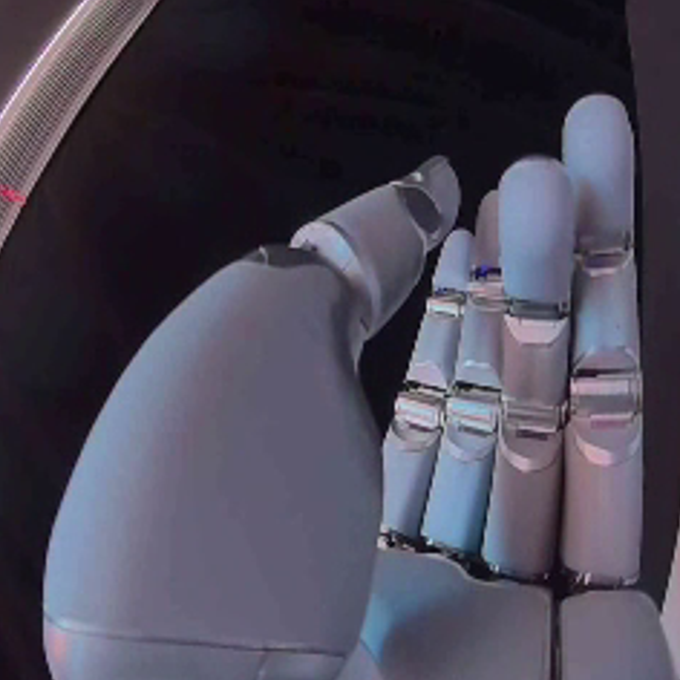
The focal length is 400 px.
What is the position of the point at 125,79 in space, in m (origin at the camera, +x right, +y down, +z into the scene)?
(-0.904, -0.866, 1.337)

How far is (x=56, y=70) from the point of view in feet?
4.349

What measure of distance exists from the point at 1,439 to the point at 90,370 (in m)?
0.457

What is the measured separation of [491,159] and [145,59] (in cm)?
144.6

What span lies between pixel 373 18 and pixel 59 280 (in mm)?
1139

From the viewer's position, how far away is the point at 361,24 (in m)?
0.910

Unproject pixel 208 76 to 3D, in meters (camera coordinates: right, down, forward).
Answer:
(-0.422, -0.672, 1.088)

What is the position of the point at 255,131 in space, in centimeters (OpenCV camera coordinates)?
(-21.7, -42.4, 91.6)

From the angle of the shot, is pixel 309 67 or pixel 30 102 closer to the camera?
pixel 309 67

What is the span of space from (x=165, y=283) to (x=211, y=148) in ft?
1.073

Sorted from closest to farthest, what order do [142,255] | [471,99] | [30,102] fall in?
[471,99]
[142,255]
[30,102]

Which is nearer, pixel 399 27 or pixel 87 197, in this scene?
pixel 399 27

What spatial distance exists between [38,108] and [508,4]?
1846 millimetres

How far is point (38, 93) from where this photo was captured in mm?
1286

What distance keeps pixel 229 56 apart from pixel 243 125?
1.086ft

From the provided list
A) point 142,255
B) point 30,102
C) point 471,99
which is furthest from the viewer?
point 30,102

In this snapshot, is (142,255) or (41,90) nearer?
(142,255)

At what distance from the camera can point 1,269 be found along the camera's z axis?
1.218m

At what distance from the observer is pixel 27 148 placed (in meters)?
1.281

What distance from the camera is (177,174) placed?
98.1 cm

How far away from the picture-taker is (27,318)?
105.0cm

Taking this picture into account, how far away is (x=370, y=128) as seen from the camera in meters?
0.784

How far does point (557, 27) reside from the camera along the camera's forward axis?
707 millimetres
